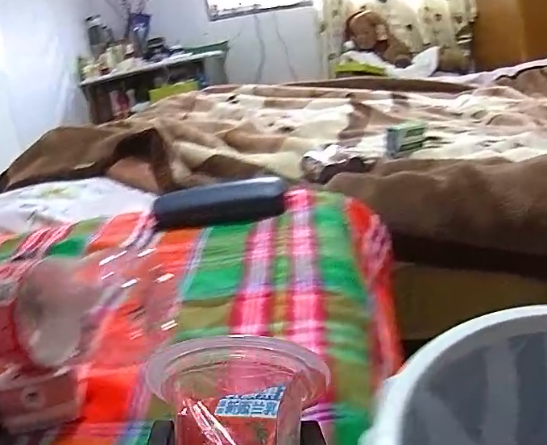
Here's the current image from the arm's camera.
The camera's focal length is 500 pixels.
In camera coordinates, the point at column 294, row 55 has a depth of 273.2 centimeters.
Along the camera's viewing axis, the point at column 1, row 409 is 23.4 centimeters out.
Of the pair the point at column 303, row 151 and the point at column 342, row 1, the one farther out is the point at column 342, row 1.
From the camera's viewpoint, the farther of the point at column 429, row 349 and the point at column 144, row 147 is the point at column 144, row 147.
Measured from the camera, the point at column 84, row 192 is 94.0 centimeters away.
